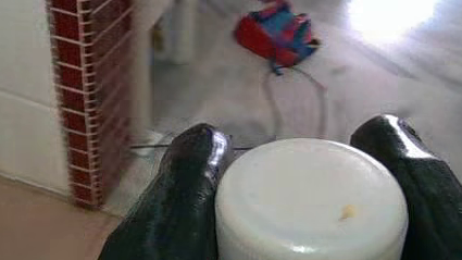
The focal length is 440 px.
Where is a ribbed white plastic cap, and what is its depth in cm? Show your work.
Pixel: (313, 220)
Edges: (216, 219), (400, 256)
Size in the image = sqrt((400 - 216)^2 + (256 - 219)^2) = 188 px
True size: about 2.6 cm
Distance = focal length * true size / size in the image = 440 * 2.6 / 188 = 6.1 cm
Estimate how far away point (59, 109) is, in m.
0.782
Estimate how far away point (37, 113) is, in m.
0.814
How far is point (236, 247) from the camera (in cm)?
6.0
